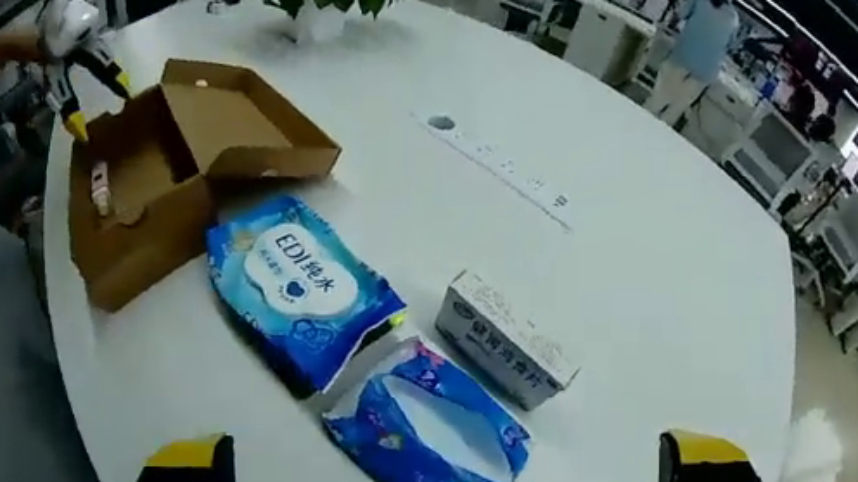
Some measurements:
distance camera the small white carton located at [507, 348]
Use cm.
26.7 cm.

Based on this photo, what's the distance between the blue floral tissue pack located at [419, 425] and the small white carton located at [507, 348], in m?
0.090 m.

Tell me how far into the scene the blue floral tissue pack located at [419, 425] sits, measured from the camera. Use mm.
219 mm.

